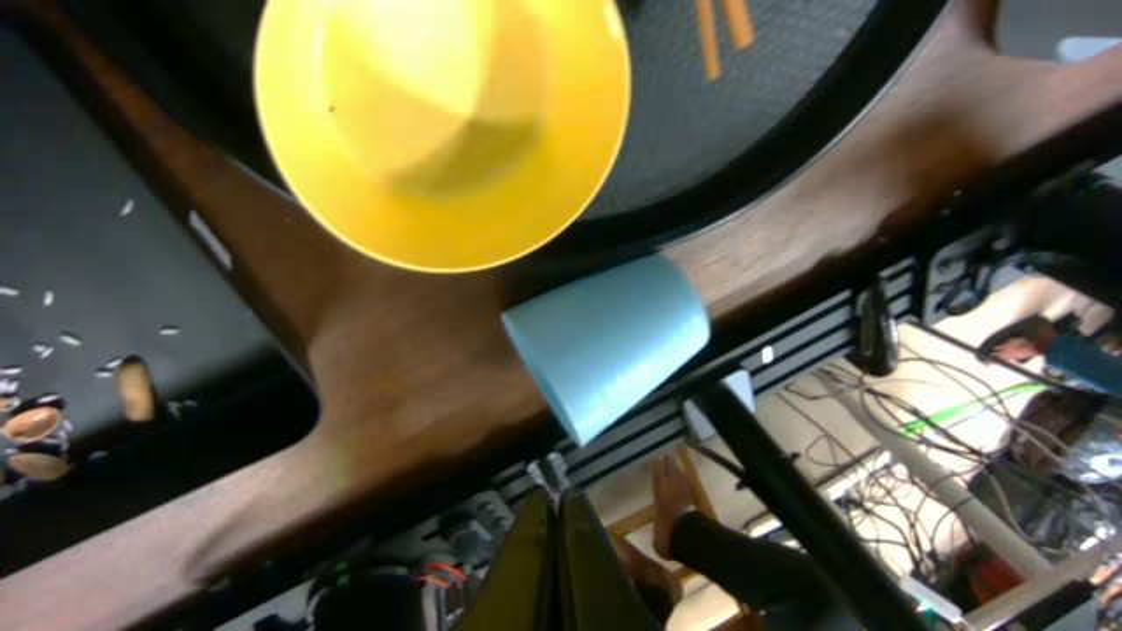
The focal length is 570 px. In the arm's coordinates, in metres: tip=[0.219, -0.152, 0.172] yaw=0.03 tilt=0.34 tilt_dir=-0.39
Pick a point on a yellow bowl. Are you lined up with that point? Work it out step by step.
Yellow bowl: at (442, 104)
Spot straight below the gripper: (429, 170)
Offset right in the picture ≈ 0.009 m
Offset up in the picture ≈ 0.026 m
Picture right, in the arm's axes = (cos(yaw), sin(yaw)) = (cos(0.03), sin(0.03)) = (1.000, 0.030)
Picture up, in the arm's axes = (-sin(yaw), cos(yaw)) = (-0.030, 1.000)
Move = offset right * picture right + offset up * picture up = 0.009 * (1.000, 0.030) + 0.026 * (-0.030, 1.000) = (0.008, 0.026) m
Target = tip + move = (0.219, -0.152) + (0.008, 0.026) = (0.227, -0.126) m
Distance to move = sqrt(0.008^2 + 0.026^2) = 0.027 m
Lined up (within 0.02 m)? 0.027 >= 0.02, so no
